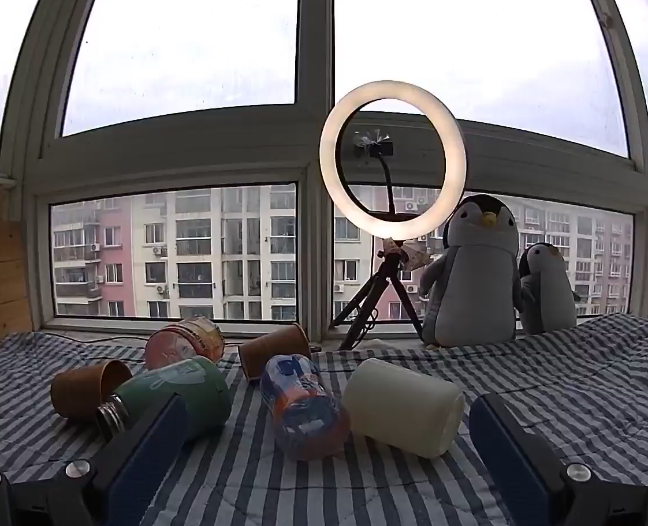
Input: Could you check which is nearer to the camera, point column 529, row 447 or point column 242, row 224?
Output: Point column 529, row 447.
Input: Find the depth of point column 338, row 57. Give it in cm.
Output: About 67.4 centimetres.
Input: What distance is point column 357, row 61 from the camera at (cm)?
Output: About 67.7 centimetres.
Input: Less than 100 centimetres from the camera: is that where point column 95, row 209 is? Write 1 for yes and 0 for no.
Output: 1
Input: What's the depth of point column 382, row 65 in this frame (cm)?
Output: About 68.0 centimetres.
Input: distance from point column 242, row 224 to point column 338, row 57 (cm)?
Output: About 41.6 centimetres.
